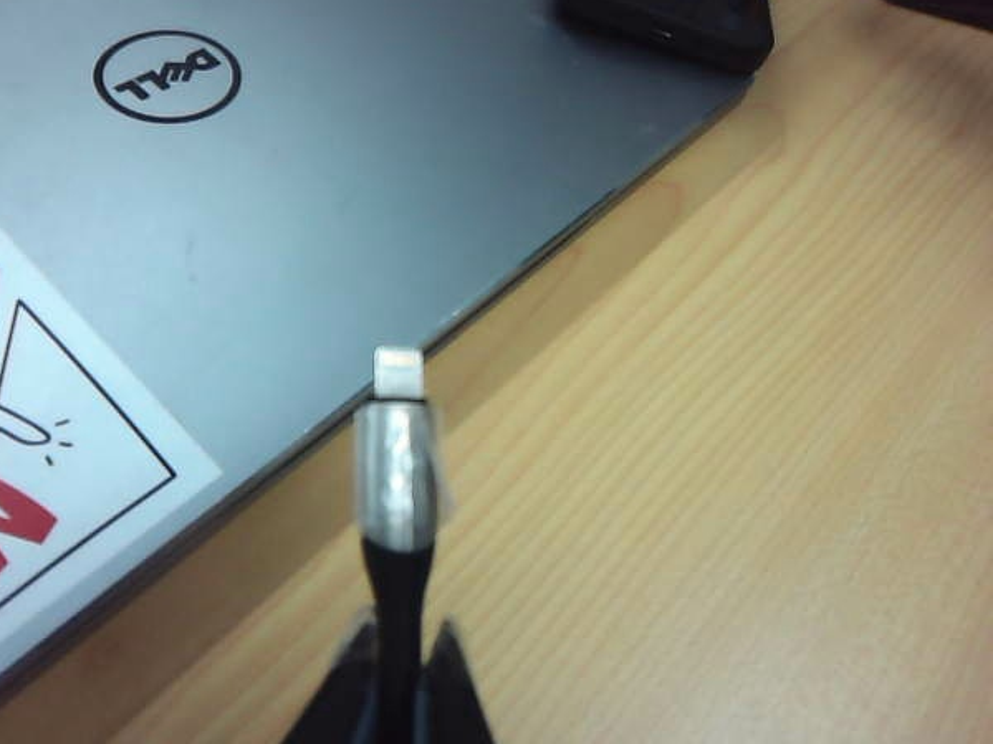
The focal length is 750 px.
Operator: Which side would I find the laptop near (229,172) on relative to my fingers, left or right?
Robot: From what I can see, left.
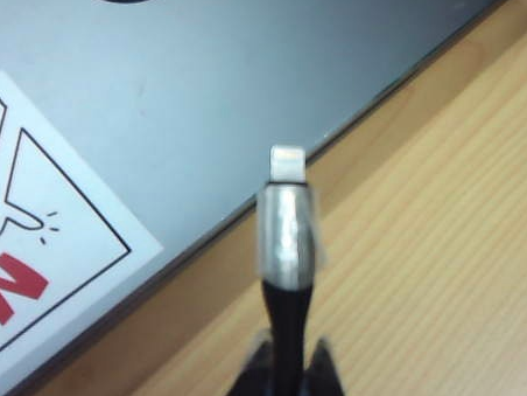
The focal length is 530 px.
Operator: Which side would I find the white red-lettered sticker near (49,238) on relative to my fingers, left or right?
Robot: From what I can see, left.
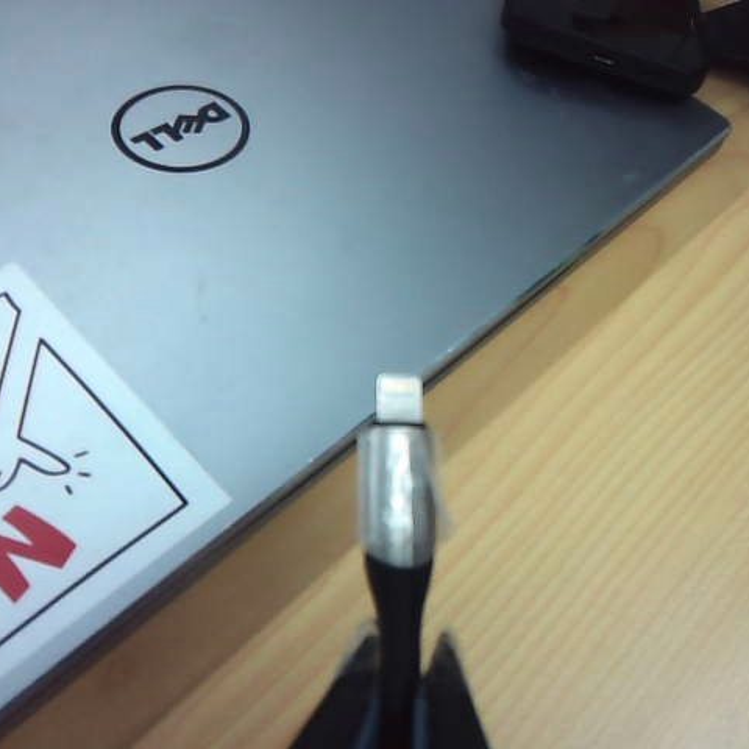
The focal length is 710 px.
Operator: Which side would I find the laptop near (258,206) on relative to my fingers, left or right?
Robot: From what I can see, left.
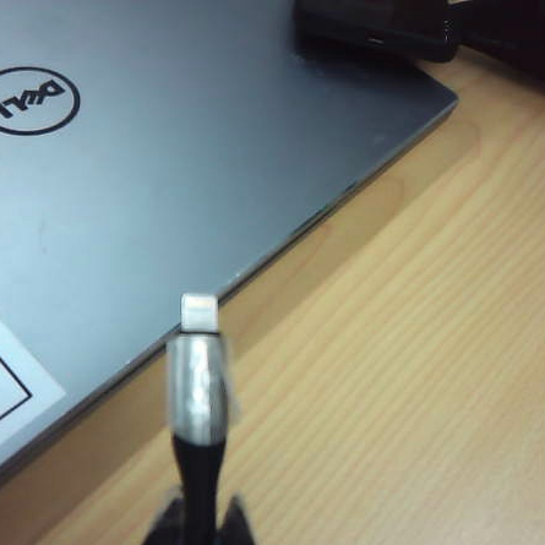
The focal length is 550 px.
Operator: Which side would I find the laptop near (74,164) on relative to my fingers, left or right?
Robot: From what I can see, left.
